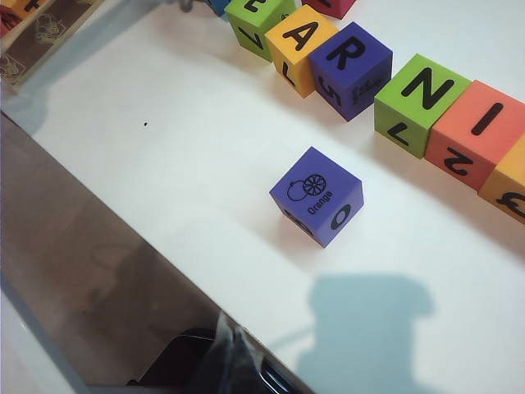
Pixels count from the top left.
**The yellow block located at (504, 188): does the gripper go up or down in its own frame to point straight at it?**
Down.

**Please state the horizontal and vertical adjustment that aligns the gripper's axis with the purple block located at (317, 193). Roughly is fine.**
4cm to the right, then 7cm down.

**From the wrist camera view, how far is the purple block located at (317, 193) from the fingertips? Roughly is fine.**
20cm.

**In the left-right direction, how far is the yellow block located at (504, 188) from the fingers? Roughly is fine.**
18cm to the right.

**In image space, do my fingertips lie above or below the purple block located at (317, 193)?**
Below.

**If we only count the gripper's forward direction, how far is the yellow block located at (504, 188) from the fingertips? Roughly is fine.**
17cm.

